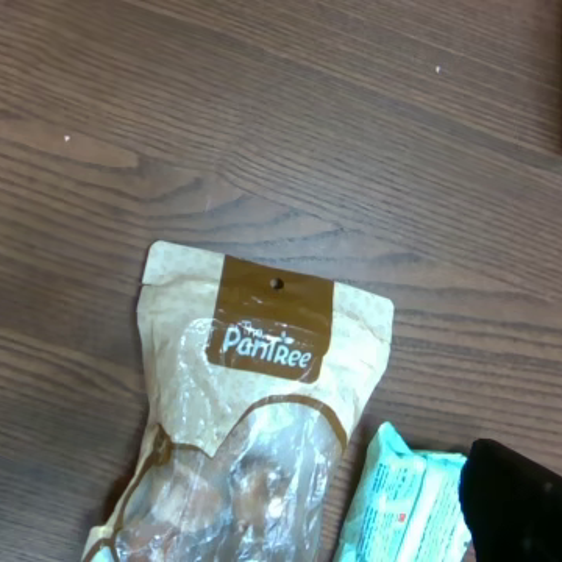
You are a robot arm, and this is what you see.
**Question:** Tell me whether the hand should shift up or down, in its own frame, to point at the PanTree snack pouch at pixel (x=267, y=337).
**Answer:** Down.

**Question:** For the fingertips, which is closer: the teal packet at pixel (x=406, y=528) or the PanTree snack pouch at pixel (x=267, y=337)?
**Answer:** The PanTree snack pouch.

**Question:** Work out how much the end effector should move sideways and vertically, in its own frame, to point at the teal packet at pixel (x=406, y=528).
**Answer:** 11.0 cm to the right, 18.2 cm down.

